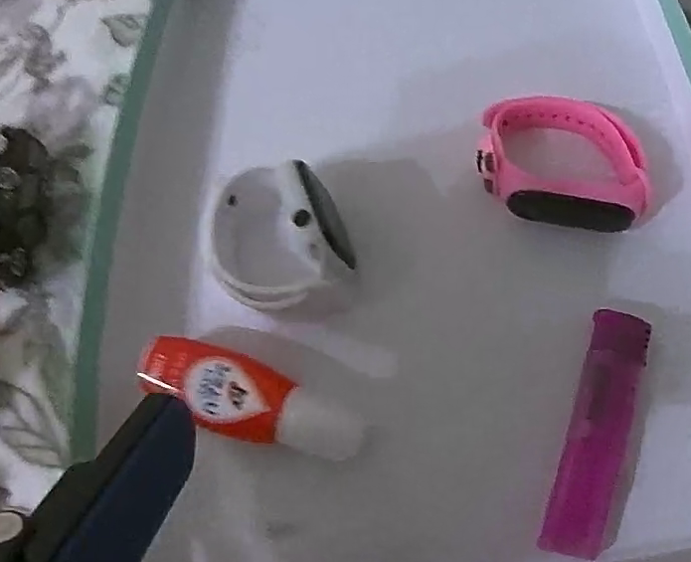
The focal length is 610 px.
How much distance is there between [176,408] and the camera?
108 millimetres

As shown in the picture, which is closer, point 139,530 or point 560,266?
point 139,530

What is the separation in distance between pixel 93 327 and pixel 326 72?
0.464 ft

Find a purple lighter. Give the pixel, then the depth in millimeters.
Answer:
[597, 444], 170 millimeters

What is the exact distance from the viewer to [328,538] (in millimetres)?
184

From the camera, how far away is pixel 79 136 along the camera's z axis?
269 mm

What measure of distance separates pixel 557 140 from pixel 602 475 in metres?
0.126

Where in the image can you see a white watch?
(283, 250)

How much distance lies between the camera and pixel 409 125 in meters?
0.234

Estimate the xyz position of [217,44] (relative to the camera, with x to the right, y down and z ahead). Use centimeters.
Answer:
(-6.4, -10.9, 27.0)

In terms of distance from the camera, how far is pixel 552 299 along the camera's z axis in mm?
198

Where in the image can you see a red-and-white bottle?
(254,399)

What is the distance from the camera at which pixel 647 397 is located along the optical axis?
0.591ft

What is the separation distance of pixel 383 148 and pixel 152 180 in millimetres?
97

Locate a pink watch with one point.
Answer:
(567, 165)

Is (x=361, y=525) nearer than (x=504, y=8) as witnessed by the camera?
Yes

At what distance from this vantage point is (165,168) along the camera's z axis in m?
0.248

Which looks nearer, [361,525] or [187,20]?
[361,525]

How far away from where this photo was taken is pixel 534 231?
0.682 ft

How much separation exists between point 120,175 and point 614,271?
0.615ft

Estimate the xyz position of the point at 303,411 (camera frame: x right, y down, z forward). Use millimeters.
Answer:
(-13, 39, 182)
